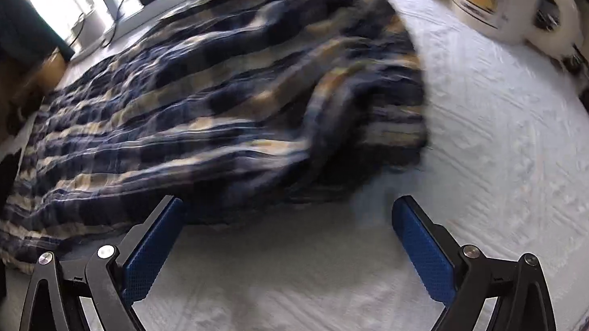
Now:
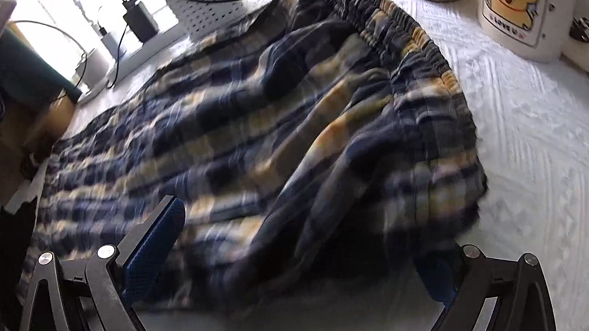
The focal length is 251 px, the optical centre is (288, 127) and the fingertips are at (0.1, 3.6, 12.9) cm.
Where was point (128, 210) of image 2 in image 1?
[123, 137]
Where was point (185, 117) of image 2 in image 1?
[190, 50]
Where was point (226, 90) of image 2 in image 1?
[230, 33]
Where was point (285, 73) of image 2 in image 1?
[283, 26]
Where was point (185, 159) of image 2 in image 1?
[186, 89]
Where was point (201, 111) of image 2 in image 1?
[206, 47]
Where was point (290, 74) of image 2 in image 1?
[287, 27]
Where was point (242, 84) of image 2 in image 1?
[245, 30]
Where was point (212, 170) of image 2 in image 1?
[211, 98]
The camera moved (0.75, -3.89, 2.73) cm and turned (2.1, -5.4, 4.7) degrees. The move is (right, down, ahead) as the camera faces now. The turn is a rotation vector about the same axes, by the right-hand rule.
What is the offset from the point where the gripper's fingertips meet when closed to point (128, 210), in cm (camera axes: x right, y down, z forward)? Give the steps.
Same point in image 1: (123, 137)
Lens distortion: too large to triangulate
Depth ≈ 15.2 cm
Right of the camera ≈ -12.0 cm
Down from the camera ≈ 6.2 cm
From the fingertips = (right, down, depth) - fingertips = (-12.0, 6.2, 15.2) - (0.1, 3.6, 12.9) = (-12.1, 2.6, 2.3) cm
Between the fingers? no
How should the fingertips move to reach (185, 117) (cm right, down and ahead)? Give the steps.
Same point in image 1: (190, 50)
Lens distortion: too large to triangulate
Depth ≈ 16.2 cm
Right of the camera ≈ -7.1 cm
Down from the camera ≈ -0.7 cm
From the fingertips = (right, down, depth) - fingertips = (-7.1, -0.7, 16.2) - (0.1, 3.6, 12.9) = (-7.2, -4.3, 3.3) cm
Between the fingers? no
